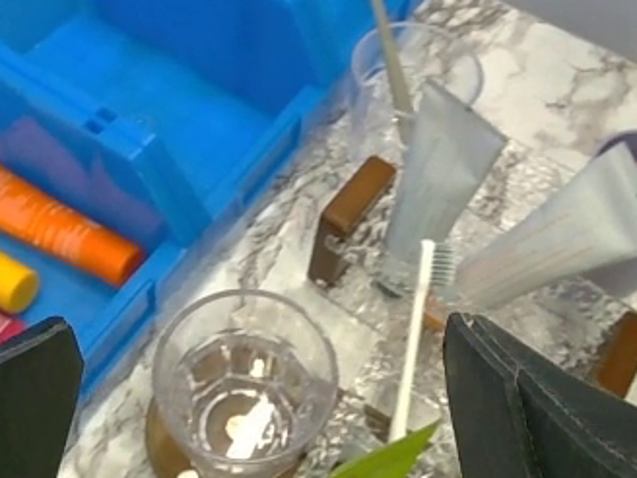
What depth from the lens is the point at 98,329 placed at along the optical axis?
1.338 ft

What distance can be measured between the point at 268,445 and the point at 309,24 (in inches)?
10.35

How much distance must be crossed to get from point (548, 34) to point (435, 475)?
0.443 metres

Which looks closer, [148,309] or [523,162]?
[148,309]

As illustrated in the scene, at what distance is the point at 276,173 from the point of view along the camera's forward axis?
1.673 feet

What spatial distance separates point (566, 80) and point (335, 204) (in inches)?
11.24

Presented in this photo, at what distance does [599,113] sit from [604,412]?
55.6 cm

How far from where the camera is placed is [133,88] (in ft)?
1.850

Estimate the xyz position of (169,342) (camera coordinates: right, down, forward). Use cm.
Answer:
(-6.8, 4.8, 34.7)

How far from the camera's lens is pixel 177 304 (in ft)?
1.572

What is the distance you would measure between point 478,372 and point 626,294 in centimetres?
41.0

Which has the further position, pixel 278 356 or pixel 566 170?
pixel 566 170

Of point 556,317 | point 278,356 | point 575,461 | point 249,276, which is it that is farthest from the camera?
point 249,276

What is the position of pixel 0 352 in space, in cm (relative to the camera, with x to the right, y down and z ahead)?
(-5.0, 1.8, 11.7)

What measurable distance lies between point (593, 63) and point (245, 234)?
0.335 metres

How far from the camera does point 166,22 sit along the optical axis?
1.821 ft

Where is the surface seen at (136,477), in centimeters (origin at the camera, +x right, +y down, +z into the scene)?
(-10.2, 13.3, 42.3)

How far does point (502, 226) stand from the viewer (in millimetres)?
539

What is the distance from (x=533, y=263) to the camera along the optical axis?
39.1cm

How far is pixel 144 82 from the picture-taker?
0.568 m

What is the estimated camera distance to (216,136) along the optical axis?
0.550m

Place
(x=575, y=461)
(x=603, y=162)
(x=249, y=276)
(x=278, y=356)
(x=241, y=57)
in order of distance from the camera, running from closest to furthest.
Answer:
(x=575, y=461), (x=603, y=162), (x=278, y=356), (x=249, y=276), (x=241, y=57)
